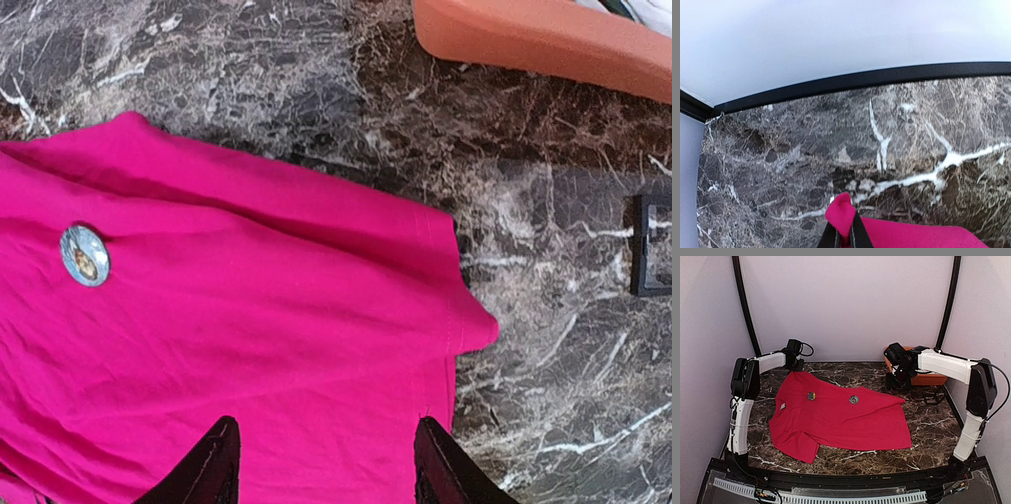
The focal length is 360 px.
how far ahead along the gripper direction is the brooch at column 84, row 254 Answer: 12.1 centimeters
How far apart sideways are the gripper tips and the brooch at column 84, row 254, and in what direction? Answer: 16.3 centimeters left
